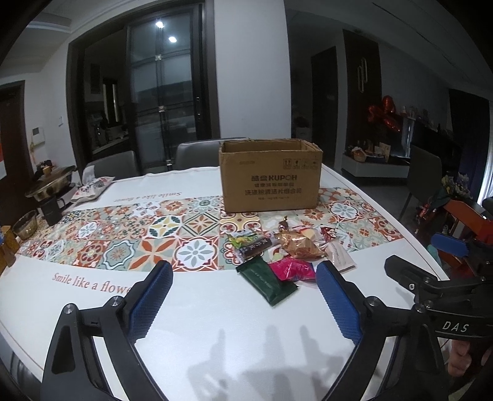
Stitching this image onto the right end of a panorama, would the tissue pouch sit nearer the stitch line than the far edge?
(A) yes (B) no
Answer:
A
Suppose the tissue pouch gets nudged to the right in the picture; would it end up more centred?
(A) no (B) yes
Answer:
B
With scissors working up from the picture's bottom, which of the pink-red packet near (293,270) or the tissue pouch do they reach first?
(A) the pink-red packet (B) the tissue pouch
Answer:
A
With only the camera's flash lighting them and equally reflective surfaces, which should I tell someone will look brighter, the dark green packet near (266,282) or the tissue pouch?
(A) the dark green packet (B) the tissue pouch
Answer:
A
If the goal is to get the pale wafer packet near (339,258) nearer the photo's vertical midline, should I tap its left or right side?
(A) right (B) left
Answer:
A
